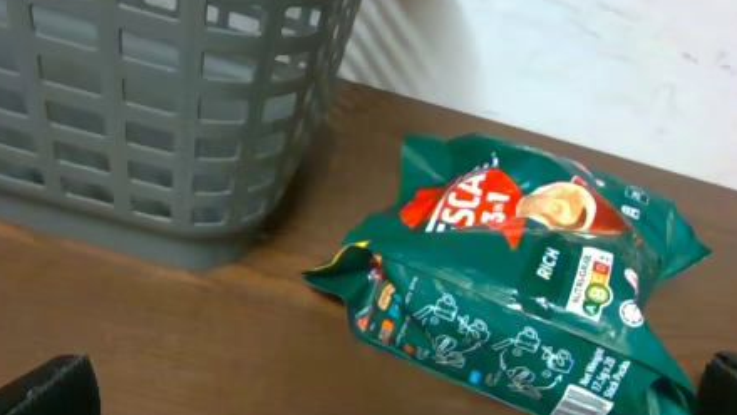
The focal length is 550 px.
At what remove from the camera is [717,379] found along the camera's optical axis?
0.085 meters

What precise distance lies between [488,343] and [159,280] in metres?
0.190

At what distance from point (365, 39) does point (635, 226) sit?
358 mm

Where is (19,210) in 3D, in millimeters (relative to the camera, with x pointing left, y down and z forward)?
(198, 1, 320)

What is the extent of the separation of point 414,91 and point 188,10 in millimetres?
426

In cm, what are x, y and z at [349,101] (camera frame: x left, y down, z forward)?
(1.9, -11.2, 57.4)

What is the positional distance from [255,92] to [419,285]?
12.7 centimetres

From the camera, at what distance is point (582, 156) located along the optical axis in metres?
0.605

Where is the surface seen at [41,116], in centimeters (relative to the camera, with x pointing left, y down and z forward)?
(14.8, -4.1, 25.4)

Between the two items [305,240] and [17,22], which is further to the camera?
[305,240]

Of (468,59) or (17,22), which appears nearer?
(17,22)

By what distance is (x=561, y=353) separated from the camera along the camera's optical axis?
26.3 centimetres

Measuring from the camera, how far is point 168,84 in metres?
0.238

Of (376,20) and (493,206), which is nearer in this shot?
(493,206)

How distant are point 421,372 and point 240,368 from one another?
10.0 centimetres

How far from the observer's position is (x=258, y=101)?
255mm

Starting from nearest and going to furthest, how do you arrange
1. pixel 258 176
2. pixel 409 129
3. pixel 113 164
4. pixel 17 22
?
pixel 17 22 → pixel 113 164 → pixel 258 176 → pixel 409 129

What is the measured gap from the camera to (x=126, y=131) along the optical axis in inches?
10.19

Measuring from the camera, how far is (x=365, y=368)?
30.3 centimetres

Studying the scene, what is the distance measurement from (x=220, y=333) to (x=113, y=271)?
0.246 feet

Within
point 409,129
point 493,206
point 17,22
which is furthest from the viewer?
point 409,129

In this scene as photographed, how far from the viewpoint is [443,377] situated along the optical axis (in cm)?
31.0

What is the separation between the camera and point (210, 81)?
0.236 metres
